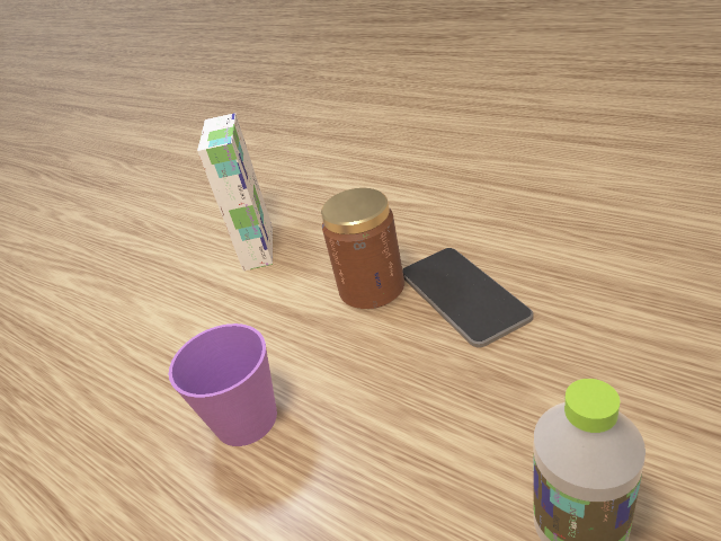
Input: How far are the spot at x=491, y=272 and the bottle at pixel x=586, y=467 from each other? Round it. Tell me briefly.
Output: Approximately 34 centimeters.
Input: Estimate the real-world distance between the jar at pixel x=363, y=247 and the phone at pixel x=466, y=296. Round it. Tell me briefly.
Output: Estimated: 13 centimeters.
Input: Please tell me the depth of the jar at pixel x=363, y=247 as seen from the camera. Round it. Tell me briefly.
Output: Approximately 59 centimeters.
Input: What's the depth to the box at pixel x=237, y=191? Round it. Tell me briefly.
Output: Approximately 69 centimeters.
